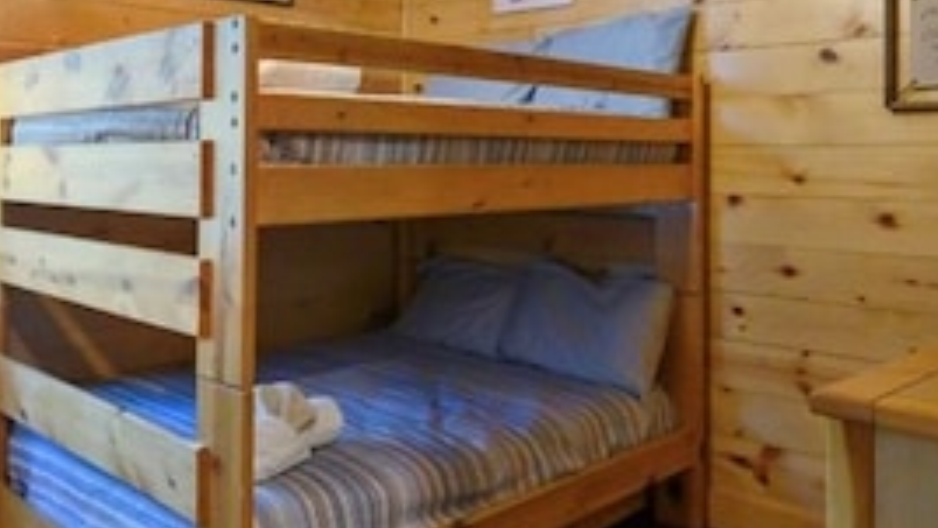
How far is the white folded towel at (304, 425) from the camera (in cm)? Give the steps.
Edge pixels: (275, 382), (275, 476)
Actual size ≈ 20.3 cm
Size in pixels = 476 - 382 = 94 px
Focal length ≈ 920 px
Depth = focal length · actual size / size in pixels = 920 · 20.3 / 94 = 198.7 cm
